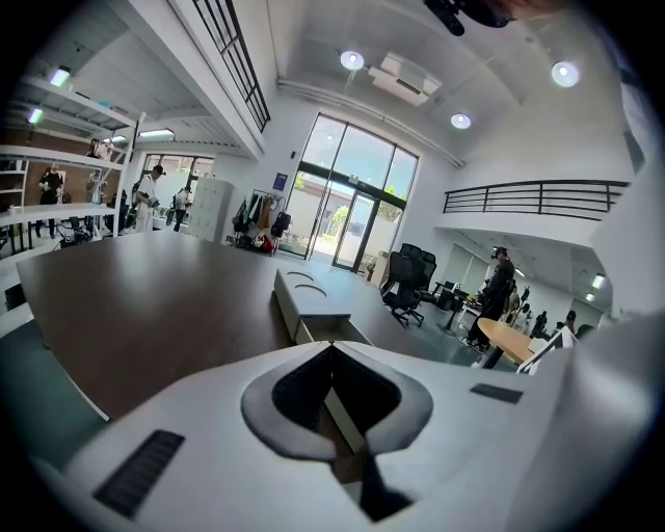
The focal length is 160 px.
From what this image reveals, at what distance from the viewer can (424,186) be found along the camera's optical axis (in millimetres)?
4442

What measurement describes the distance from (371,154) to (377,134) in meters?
0.739

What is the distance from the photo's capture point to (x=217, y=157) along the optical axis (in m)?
3.378

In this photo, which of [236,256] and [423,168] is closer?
[236,256]

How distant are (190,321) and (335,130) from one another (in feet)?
18.560

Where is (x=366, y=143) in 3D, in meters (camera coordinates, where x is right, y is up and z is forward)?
(1.137, 3.808, 4.187)

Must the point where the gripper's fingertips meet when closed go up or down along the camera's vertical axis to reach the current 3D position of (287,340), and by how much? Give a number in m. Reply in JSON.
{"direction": "down", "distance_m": 0.101}

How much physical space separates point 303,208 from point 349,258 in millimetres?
2117

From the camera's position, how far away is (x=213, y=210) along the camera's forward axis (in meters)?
3.376

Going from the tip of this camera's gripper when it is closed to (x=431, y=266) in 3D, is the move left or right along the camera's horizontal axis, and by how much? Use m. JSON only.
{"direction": "right", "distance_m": 1.897}

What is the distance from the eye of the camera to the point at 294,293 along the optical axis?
13.41 inches

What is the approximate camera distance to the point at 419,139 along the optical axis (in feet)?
12.413

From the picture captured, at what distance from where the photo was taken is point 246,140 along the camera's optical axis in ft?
8.653

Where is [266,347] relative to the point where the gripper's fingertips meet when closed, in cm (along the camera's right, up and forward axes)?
(-12.3, -9.8, 14.1)

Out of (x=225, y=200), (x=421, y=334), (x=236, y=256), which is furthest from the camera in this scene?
(x=225, y=200)

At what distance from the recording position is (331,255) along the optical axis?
16.279ft

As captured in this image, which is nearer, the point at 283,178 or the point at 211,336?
the point at 211,336

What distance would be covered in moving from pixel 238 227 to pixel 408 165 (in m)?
5.639

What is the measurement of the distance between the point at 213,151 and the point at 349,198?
169.55 inches

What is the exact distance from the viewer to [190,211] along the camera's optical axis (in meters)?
3.264

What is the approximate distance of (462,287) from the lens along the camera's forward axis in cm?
547.4

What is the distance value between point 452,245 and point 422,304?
3.060 metres

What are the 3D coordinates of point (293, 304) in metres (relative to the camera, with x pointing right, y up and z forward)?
(-0.074, -0.083, 0.302)

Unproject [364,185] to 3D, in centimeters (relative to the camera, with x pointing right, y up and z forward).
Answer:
(104.5, 242.7, 449.0)

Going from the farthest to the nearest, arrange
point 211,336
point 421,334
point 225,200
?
point 225,200 → point 421,334 → point 211,336

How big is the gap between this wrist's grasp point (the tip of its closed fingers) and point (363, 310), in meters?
0.462

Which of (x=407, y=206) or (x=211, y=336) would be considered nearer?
(x=211, y=336)
